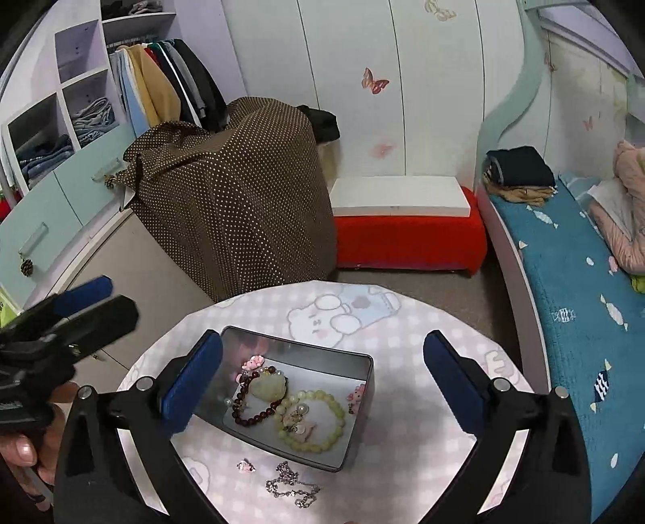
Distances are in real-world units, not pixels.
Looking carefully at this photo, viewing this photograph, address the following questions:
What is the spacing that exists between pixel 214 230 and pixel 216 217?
0.181 ft

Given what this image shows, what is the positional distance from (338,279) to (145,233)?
90.3cm

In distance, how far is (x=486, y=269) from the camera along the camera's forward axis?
1.08 metres

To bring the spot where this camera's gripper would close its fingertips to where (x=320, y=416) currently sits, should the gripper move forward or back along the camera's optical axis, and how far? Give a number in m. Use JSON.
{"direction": "forward", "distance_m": 0.076}

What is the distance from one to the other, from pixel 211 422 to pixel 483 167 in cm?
131.4

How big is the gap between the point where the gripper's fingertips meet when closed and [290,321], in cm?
17.6

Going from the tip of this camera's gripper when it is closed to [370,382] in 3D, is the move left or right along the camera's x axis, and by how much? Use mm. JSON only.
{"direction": "right", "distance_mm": 35}

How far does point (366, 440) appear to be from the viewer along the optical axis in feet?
0.59

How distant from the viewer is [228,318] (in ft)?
1.04

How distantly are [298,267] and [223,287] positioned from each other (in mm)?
300

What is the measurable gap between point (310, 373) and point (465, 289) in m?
1.06

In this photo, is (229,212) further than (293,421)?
Yes

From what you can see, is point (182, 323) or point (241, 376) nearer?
point (241, 376)

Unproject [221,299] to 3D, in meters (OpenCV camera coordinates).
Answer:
(-0.405, 0.147, 0.931)

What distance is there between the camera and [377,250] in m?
1.10

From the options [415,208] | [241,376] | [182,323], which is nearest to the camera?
[241,376]

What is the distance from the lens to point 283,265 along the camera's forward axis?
0.69 metres

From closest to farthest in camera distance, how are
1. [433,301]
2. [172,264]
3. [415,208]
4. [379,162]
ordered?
[172,264] → [415,208] → [433,301] → [379,162]

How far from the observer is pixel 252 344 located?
235 mm

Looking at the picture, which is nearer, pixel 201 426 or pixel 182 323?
pixel 201 426

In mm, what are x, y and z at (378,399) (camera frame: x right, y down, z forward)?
(53, 131, 208)

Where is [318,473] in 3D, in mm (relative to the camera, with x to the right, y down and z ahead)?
(-4, 189, 164)

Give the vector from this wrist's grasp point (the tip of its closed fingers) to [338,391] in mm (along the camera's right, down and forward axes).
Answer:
(14, 91, 92)

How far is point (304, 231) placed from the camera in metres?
0.84

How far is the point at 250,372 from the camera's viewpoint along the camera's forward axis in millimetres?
245

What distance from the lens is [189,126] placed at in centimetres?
79.1

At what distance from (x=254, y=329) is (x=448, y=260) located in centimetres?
100.8
